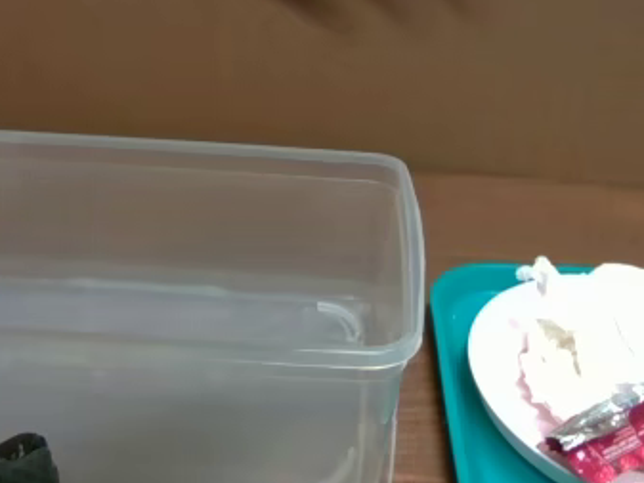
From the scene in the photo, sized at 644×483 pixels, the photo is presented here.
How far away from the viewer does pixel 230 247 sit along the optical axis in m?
0.397

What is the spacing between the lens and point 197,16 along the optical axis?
1.820ft

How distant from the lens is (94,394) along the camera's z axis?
9.83 inches

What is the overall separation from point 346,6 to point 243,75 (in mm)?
113

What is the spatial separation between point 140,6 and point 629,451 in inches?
20.08

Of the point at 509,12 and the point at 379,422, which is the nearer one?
the point at 379,422

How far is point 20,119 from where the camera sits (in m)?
0.618

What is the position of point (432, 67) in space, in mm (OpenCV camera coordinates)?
(101, -157, 559)

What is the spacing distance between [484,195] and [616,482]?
12.59 inches

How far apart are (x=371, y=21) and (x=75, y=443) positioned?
16.42 inches

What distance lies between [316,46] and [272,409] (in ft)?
1.279

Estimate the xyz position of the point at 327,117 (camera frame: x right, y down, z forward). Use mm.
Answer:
(6, -117, 589)

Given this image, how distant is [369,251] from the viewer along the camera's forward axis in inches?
15.38

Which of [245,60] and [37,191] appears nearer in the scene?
[37,191]

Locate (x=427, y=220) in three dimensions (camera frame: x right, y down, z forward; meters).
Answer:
(0.089, -0.018, 0.521)

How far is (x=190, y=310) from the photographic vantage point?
404mm

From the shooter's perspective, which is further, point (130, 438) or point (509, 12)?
point (509, 12)

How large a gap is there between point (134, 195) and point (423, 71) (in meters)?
0.299

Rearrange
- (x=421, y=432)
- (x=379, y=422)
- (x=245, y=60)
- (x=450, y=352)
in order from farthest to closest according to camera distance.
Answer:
1. (x=245, y=60)
2. (x=450, y=352)
3. (x=421, y=432)
4. (x=379, y=422)

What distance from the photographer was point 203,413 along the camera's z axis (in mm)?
256

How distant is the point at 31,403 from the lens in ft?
0.847

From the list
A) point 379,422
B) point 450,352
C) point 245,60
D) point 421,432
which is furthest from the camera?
point 245,60

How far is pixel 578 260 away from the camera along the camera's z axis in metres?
0.470
